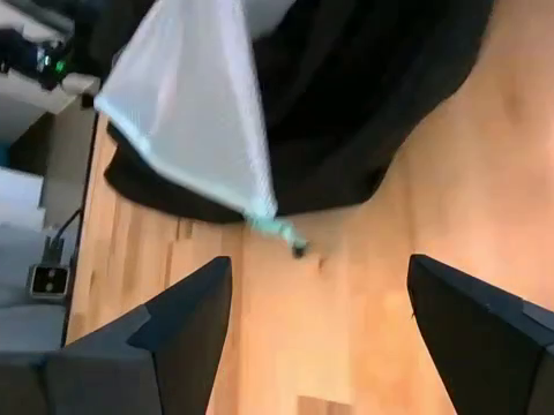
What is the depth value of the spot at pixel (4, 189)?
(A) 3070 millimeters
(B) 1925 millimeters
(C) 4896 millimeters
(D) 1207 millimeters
A

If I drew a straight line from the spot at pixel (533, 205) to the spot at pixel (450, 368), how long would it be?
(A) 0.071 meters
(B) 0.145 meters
B

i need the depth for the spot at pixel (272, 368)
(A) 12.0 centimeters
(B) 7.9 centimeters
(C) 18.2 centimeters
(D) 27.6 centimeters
D

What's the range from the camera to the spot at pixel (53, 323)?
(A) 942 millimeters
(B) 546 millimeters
B

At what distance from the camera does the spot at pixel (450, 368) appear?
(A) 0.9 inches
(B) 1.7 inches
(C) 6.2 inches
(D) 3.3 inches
D

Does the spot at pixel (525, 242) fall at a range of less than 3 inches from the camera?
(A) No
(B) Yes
A

